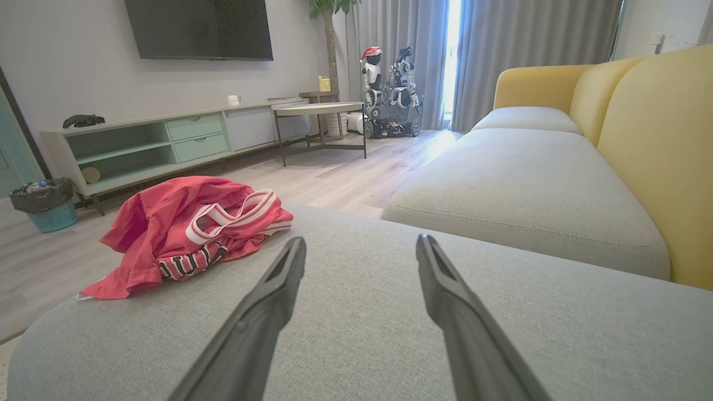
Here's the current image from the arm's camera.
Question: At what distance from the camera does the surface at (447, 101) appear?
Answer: 3.503 metres

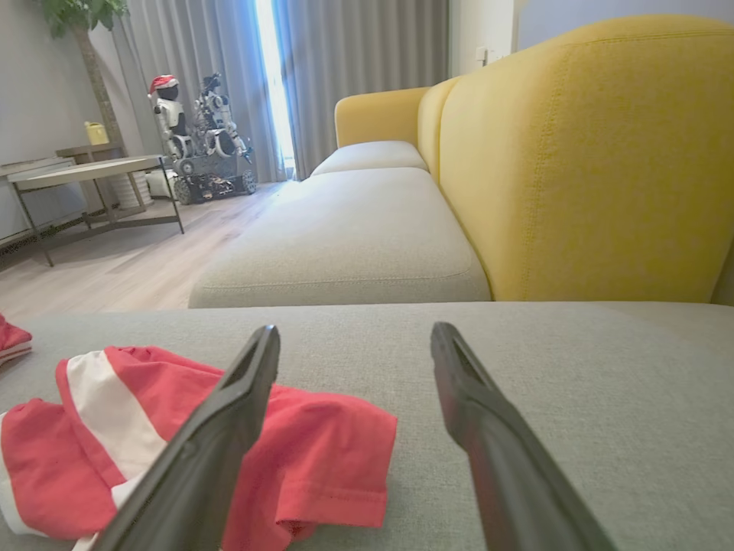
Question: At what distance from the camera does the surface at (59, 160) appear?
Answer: 2.474 metres

